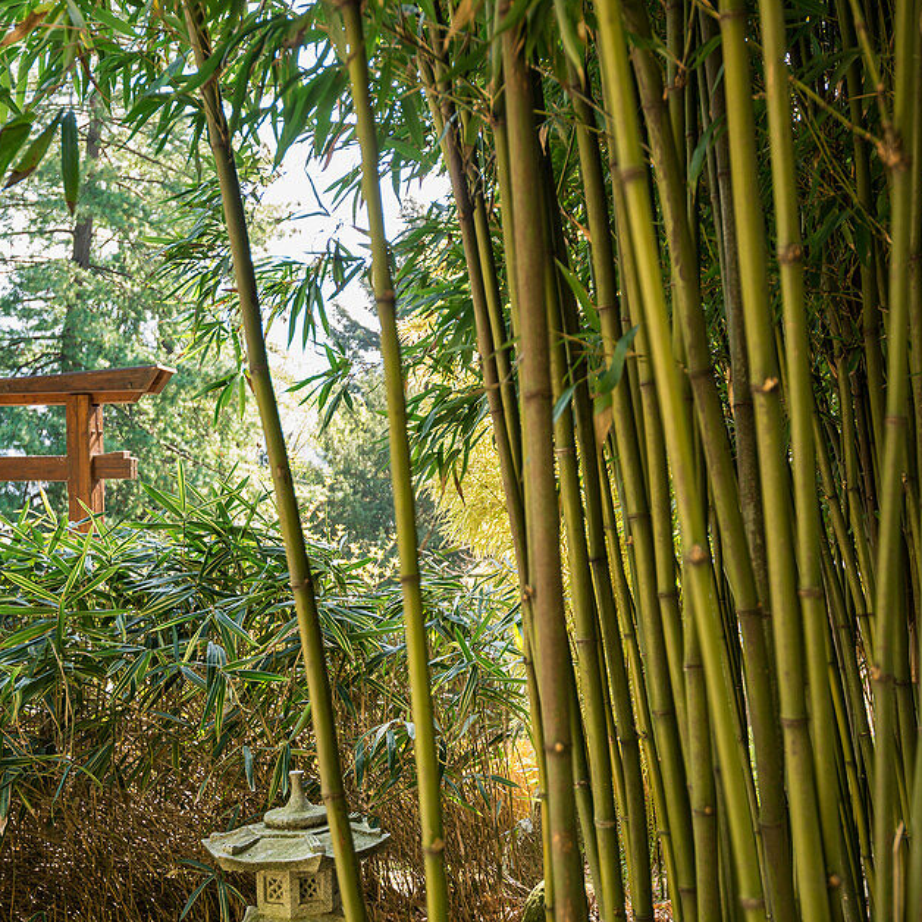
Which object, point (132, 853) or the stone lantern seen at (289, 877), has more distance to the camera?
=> point (132, 853)
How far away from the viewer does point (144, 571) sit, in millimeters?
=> 3894 millimeters
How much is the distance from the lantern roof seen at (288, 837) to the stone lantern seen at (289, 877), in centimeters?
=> 10.0 centimeters
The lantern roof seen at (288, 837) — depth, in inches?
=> 121.7 inches
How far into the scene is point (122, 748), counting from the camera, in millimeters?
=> 3872 millimeters
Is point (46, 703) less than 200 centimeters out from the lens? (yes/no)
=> no
